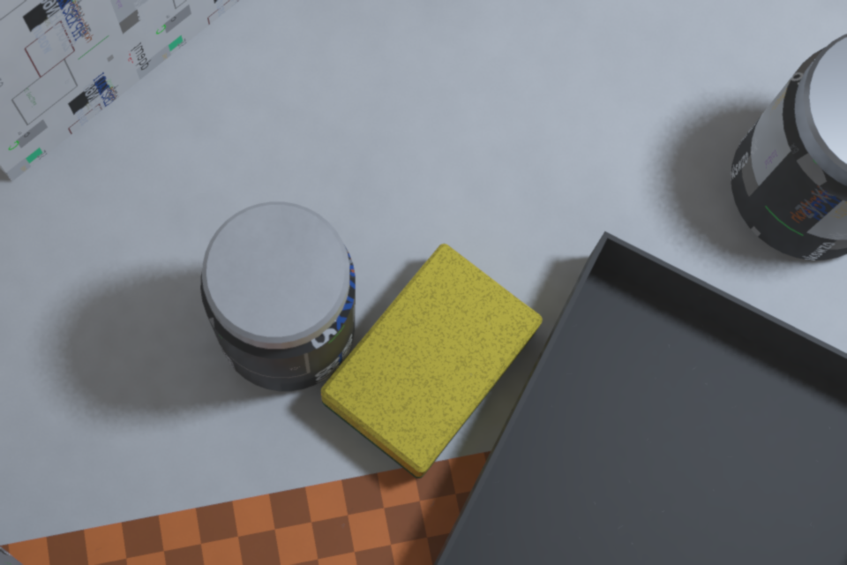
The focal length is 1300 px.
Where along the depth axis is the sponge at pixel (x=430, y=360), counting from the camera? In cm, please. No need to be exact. 59cm
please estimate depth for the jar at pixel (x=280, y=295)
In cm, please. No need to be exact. 52cm
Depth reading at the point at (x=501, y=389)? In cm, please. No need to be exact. 62cm
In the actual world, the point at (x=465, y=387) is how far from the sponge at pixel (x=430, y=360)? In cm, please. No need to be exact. 2cm
